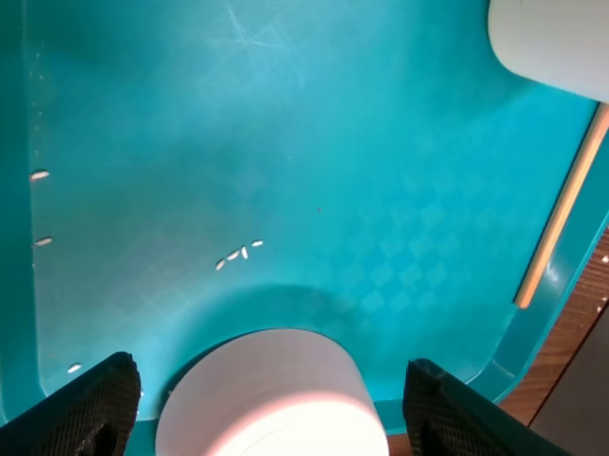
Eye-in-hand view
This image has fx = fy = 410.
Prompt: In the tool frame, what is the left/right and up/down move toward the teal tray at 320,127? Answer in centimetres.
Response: I'd say 2.0 centimetres to the right and 3.5 centimetres up.

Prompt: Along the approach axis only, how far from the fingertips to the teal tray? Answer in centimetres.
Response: Something like 10.3 centimetres.

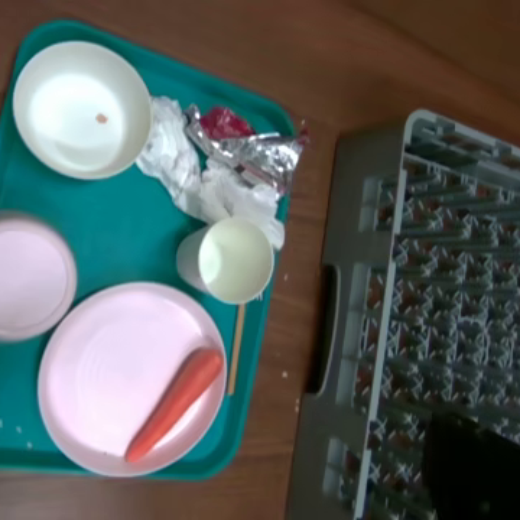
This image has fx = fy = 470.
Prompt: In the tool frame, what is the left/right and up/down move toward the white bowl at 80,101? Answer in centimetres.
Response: I'd say 11.5 centimetres to the left and 1.3 centimetres up.

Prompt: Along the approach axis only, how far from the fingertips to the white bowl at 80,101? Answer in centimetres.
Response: Something like 38.9 centimetres.

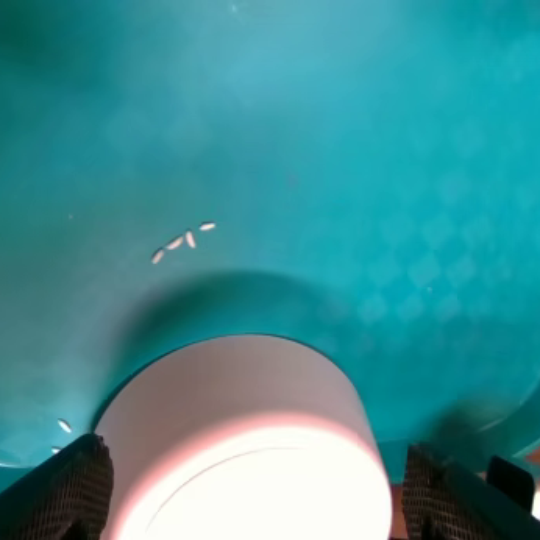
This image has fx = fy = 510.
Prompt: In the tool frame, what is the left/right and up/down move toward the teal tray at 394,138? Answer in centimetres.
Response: I'd say 4.6 centimetres to the right and 4.1 centimetres up.

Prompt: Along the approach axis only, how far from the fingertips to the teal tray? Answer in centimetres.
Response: Something like 10.3 centimetres.

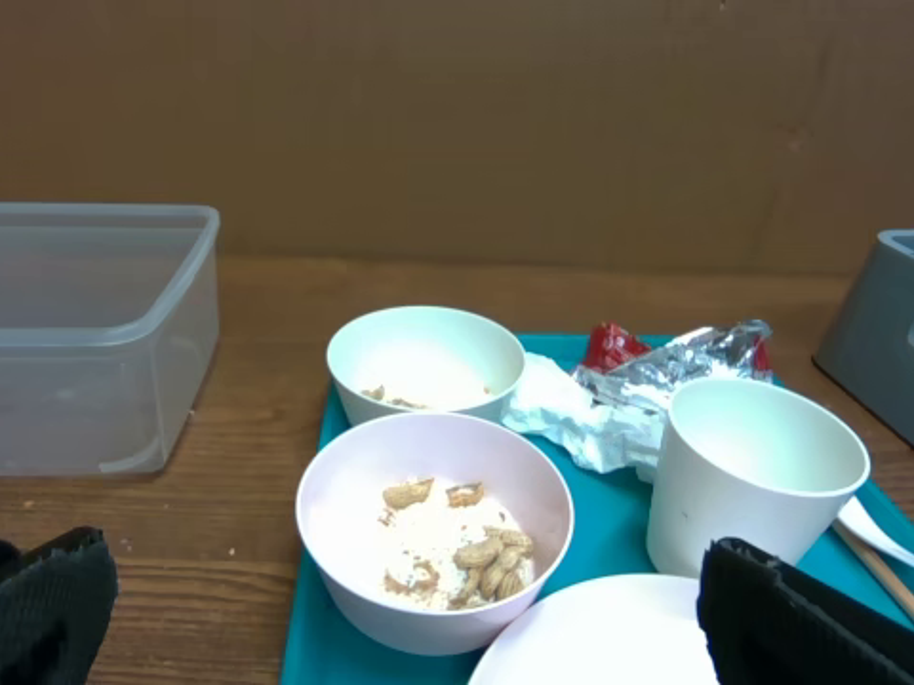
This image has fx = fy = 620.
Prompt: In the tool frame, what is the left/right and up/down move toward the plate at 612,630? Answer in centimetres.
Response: I'd say 8.4 centimetres to the right and 14.6 centimetres down.

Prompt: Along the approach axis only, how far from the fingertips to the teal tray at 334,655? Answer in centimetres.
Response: Something like 10.0 centimetres.

